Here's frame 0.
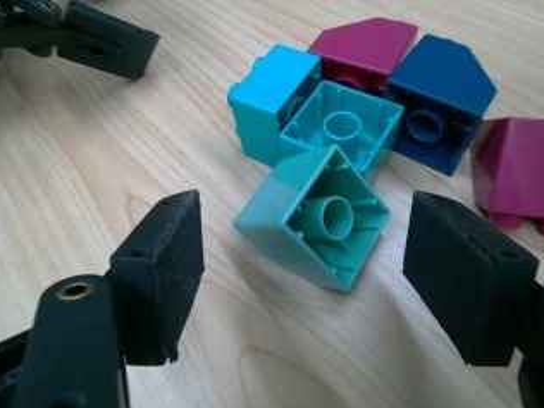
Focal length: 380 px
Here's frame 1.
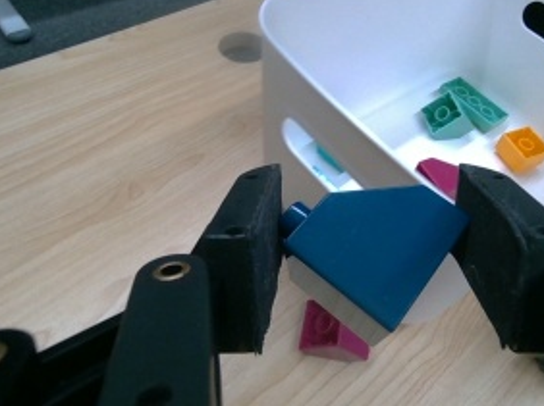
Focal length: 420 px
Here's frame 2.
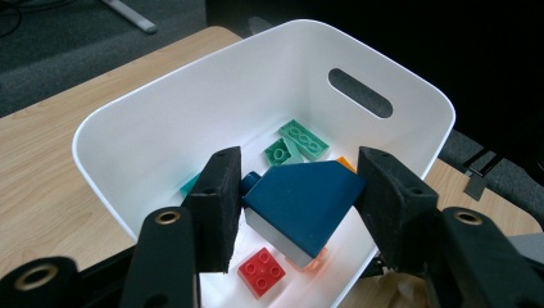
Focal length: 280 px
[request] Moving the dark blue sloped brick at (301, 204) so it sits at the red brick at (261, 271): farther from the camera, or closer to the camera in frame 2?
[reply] farther
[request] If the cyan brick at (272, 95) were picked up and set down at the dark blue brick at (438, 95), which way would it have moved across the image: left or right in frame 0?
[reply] right
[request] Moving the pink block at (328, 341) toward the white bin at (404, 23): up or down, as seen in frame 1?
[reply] up
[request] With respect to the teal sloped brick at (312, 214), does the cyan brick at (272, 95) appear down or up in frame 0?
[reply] up
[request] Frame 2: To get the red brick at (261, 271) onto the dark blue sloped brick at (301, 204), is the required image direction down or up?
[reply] up
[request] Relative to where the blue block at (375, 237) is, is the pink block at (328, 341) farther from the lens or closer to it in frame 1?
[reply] farther
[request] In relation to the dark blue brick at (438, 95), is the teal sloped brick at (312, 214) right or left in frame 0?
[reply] left
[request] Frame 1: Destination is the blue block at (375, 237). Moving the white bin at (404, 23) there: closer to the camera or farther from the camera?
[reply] closer
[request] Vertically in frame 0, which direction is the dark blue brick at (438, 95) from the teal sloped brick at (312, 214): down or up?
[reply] up
